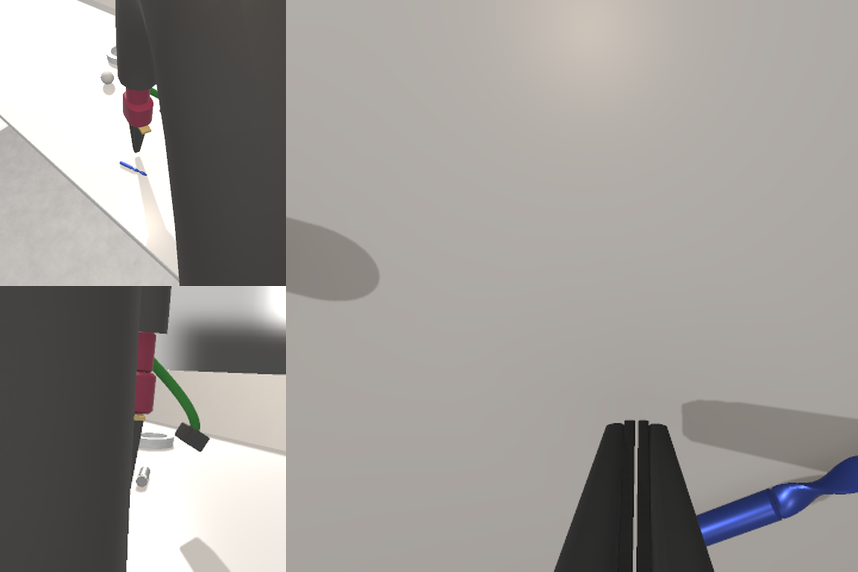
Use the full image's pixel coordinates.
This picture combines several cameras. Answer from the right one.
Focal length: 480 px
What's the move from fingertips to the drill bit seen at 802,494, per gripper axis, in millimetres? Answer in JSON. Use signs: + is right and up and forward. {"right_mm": 43, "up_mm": -24, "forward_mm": 6}
